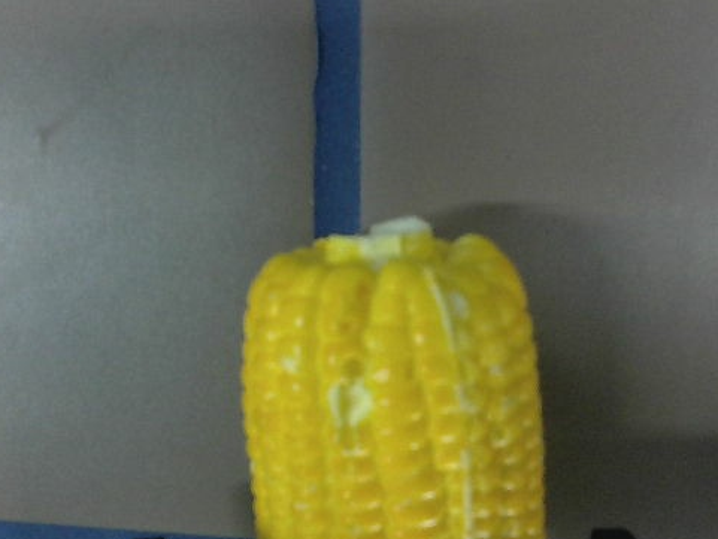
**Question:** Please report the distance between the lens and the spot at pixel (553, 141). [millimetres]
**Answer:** 143 mm, roughly.

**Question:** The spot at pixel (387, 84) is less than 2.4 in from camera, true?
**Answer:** No

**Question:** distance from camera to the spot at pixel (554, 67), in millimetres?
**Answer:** 142 mm or so.

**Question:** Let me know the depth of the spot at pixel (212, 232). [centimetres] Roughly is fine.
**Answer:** Approximately 15 cm.

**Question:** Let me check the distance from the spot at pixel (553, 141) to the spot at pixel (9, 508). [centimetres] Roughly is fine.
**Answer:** I'd say 15 cm.

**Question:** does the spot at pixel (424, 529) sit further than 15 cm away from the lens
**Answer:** No

